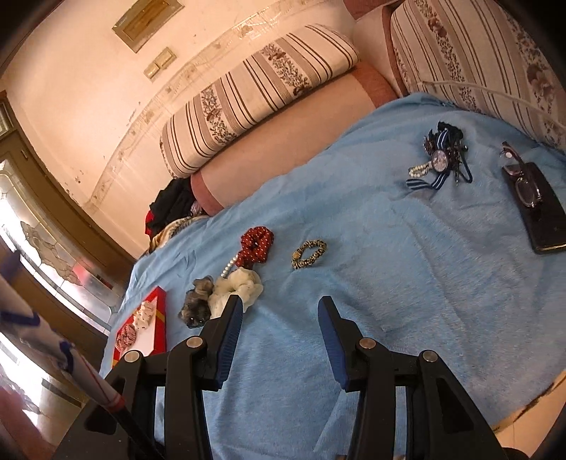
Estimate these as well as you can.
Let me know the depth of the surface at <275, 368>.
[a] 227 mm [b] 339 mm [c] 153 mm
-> a
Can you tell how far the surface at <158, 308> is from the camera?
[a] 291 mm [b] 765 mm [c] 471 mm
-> c
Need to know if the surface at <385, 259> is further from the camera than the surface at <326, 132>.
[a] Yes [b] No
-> b
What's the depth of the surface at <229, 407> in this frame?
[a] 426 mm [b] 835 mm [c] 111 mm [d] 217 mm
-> d
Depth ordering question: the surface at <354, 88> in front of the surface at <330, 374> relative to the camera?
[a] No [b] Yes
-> a
